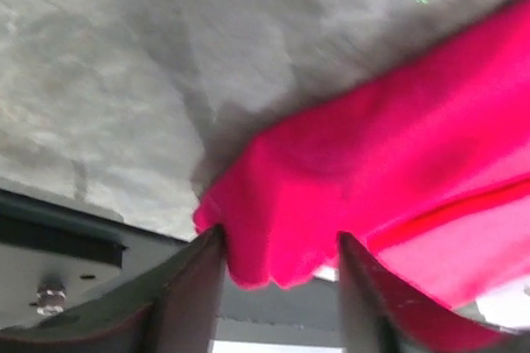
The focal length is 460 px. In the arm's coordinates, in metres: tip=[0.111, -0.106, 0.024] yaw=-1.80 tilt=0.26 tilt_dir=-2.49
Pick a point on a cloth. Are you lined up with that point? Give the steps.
Cloth: at (507, 155)
Going straight down, the gripper lands at: (278, 233)
Offset right in the image ≈ 0.073 m
Offset up in the image ≈ 0.021 m
Image right, in the arm's axes = (cos(yaw), sin(yaw)) = (cos(-1.80), sin(-1.80)) = (-0.227, -0.974)
Image up, in the arm's axes = (-sin(yaw), cos(yaw)) = (0.974, -0.227)
Move = offset right × image right + offset up × image up = 0.073 × (-0.227, -0.974) + 0.021 × (0.974, -0.227) = (0.004, -0.076) m
Goal = tip + move = (0.111, -0.106) + (0.004, -0.076) = (0.115, -0.182) m
Distance to move = √(0.004² + (-0.076)²) = 0.076 m
Lined up (within 0.02 m)? 0.076 ≥ 0.02, so no
